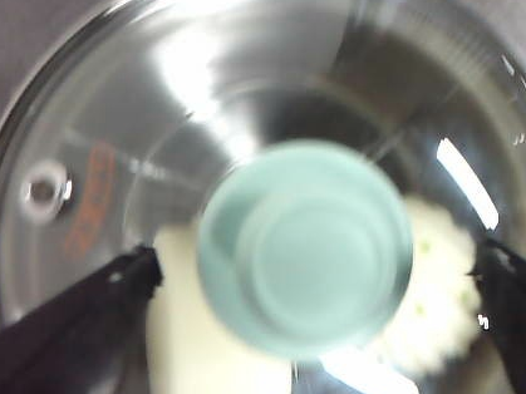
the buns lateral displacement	right: 3.6 centimeters
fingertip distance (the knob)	2.2 centimeters
